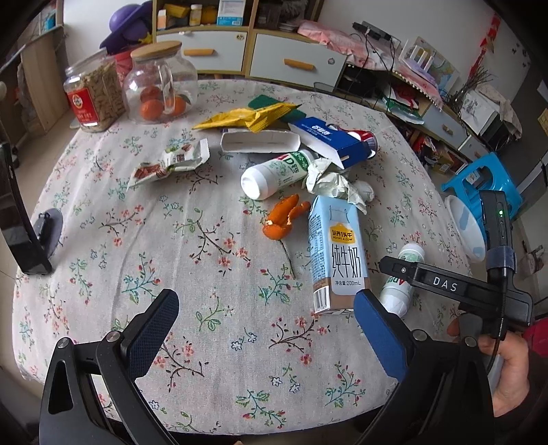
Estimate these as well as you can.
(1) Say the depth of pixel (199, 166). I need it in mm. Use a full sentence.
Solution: Measured from the camera, pixel (199, 166) is 247 mm away.
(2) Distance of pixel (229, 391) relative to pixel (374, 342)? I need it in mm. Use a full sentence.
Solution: distance from pixel (374, 342) to pixel (229, 391) is roughly 133 mm
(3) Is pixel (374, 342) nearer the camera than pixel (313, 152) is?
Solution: Yes
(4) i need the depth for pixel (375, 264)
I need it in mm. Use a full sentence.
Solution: Pixel (375, 264) has a depth from the camera of 231 mm.
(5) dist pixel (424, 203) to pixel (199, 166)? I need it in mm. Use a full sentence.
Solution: The actual distance between pixel (424, 203) and pixel (199, 166) is close to 390 mm.
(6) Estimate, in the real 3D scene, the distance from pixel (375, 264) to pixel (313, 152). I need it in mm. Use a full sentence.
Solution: In the real scene, pixel (375, 264) and pixel (313, 152) are separated by 160 mm, point to point.
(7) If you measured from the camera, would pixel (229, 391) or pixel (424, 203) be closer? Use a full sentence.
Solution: For pixel (229, 391) versus pixel (424, 203), closer to the camera is pixel (229, 391).
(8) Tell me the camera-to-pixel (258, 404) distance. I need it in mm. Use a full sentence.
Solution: Pixel (258, 404) lies at roughly 136 mm from the camera.
